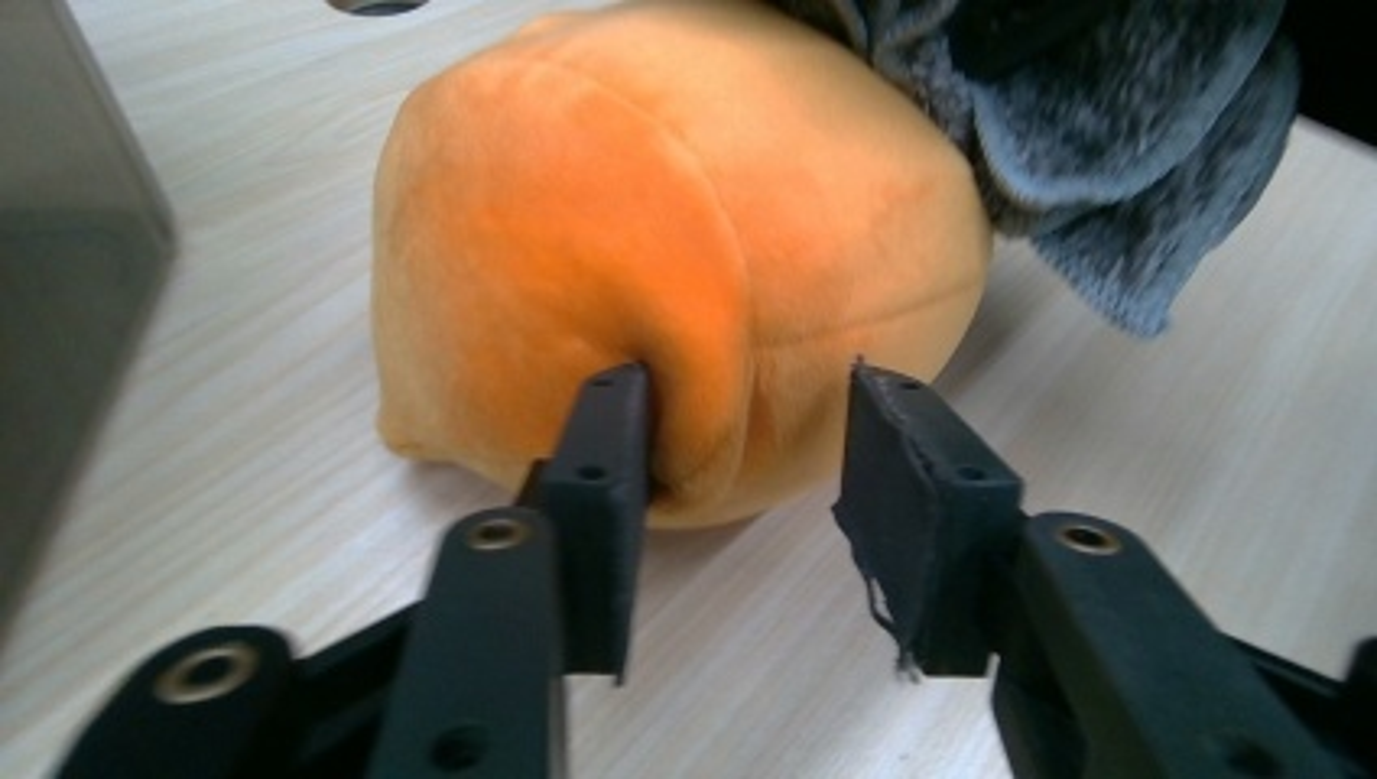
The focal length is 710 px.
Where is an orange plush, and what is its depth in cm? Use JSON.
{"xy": [677, 199], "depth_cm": 9.6}
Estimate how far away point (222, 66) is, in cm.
27.7
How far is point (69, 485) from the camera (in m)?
0.171
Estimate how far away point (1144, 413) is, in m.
0.213
